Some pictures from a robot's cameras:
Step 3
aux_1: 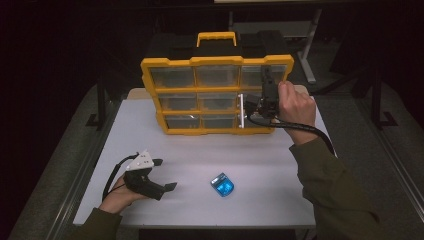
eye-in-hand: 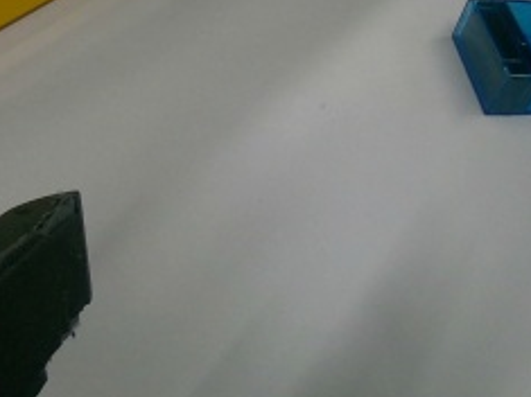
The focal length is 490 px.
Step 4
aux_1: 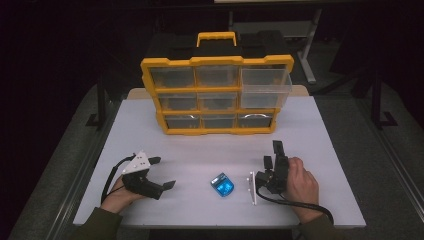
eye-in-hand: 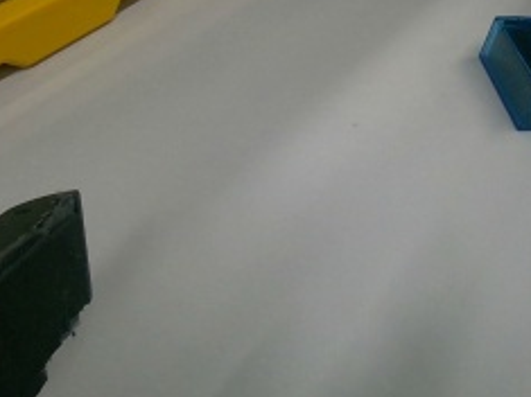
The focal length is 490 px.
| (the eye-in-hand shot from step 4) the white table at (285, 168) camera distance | 7.3 in |
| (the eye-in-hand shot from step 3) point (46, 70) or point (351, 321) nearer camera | point (351, 321) |
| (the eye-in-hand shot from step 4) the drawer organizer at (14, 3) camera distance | 8.3 in |
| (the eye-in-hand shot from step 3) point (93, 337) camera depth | 5.6 in |
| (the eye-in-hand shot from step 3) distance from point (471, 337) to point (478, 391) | 0.6 in |
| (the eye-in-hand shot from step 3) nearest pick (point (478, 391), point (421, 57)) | point (478, 391) |
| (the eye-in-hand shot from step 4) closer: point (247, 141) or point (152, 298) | point (152, 298) |
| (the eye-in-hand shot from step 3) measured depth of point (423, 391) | 5.4 in |
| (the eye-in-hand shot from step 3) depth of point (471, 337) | 5.8 in |
